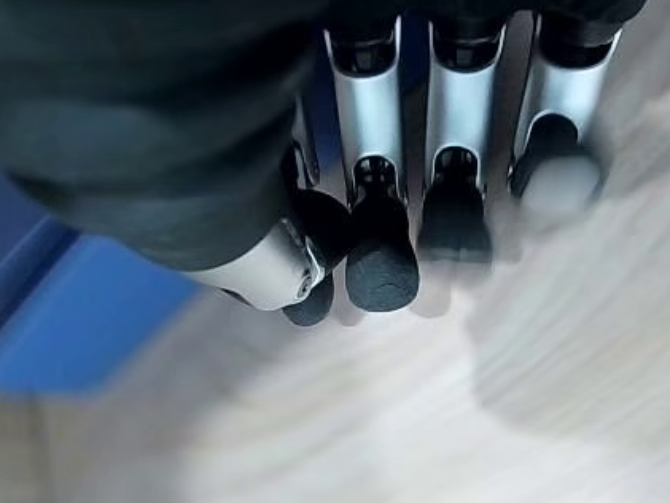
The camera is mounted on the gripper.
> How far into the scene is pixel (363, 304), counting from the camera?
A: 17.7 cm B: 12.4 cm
B: 12.4 cm
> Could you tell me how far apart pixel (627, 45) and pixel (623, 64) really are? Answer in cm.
0.5 cm
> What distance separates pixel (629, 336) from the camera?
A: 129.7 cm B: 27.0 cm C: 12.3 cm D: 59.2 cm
C: 12.3 cm
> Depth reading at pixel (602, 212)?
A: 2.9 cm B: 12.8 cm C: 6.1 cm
B: 12.8 cm
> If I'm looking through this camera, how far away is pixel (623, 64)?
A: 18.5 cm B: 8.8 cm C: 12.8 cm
C: 12.8 cm
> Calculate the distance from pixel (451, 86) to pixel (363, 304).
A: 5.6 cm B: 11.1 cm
A: 5.6 cm
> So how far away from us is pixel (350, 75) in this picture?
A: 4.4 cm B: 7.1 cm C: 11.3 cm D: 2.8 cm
C: 11.3 cm
